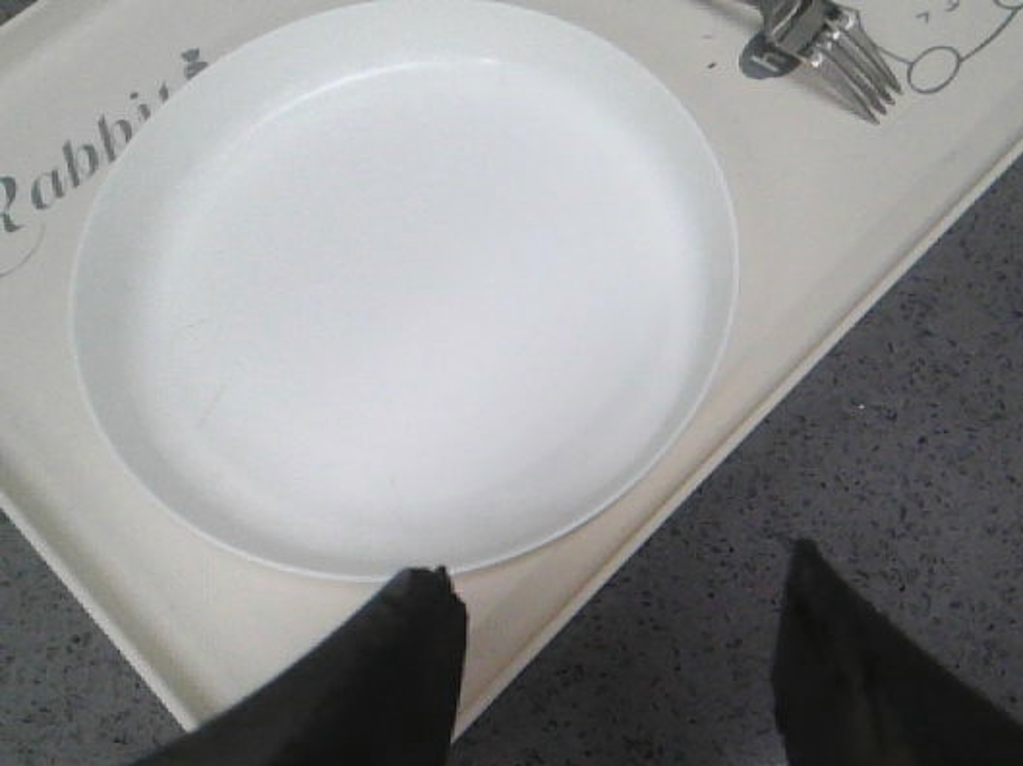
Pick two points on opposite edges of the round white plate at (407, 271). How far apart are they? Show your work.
Real size ≈ 18.1 cm
Edge pixels: (74, 289), (735, 289)
Size in pixels = 735 - 74 = 661 px
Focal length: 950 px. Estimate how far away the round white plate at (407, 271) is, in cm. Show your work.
Distance from the camera = focal length · real size / size in pixels = 950 · 18.1 / 661 = 26.0 cm
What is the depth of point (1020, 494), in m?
0.258
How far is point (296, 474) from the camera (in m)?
0.258
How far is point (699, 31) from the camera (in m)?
0.318
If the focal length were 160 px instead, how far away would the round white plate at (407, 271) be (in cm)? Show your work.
Distance from the camera = focal length · real size / size in pixels = 160 · 18.1 / 661 = 4.4 cm
